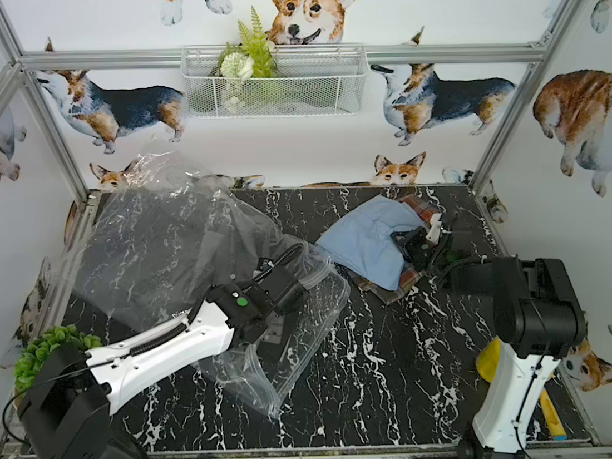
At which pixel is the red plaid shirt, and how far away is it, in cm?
(425, 213), 114.1 cm
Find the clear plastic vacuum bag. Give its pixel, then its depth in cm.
(173, 231), 114.8 cm
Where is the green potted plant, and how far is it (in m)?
(67, 335), 0.759 m
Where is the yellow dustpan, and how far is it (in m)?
(551, 418), 0.816 m
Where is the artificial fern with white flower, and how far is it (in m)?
(245, 66), 0.830 m
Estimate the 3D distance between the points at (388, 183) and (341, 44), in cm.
48.6
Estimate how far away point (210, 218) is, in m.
1.182
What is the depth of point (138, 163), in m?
1.153
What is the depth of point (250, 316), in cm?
56.7
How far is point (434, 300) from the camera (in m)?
0.997
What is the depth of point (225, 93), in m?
0.911
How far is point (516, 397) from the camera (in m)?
0.607
